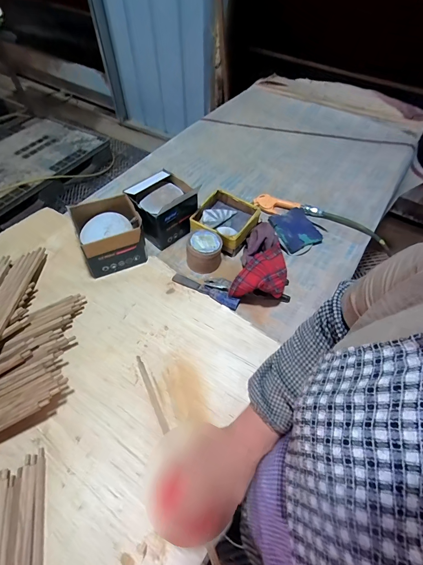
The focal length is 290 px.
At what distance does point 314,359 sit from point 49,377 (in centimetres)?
43.2

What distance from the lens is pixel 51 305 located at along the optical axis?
0.60m

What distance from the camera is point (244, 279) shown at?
1.956ft

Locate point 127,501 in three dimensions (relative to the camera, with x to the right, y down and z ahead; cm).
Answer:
(-12.8, 33.3, 43.7)

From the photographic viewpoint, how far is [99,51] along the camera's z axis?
1.96 meters

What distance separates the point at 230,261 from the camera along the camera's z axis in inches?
28.02

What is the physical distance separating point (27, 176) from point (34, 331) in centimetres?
149.9

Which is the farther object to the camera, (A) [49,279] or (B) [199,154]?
(B) [199,154]

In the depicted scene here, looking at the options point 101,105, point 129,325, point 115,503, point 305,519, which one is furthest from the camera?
point 101,105

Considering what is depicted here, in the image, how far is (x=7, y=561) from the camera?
0.39 metres

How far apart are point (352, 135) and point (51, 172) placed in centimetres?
165.4

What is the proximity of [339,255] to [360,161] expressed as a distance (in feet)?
1.39

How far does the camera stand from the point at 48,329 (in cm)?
56.5

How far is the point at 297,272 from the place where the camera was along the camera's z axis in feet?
2.24

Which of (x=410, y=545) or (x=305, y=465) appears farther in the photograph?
(x=305, y=465)

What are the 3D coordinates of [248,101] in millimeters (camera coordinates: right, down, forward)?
(146, -717, 1134)

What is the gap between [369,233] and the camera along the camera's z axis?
29.67 inches

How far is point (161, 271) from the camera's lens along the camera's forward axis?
683 mm

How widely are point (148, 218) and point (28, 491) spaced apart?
53.3cm

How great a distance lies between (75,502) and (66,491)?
0.073 ft

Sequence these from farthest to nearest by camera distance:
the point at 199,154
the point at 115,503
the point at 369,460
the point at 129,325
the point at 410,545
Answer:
the point at 199,154 → the point at 129,325 → the point at 115,503 → the point at 369,460 → the point at 410,545

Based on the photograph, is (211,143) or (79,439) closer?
(79,439)

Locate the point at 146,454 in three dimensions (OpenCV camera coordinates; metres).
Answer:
(-0.108, 0.284, 0.473)
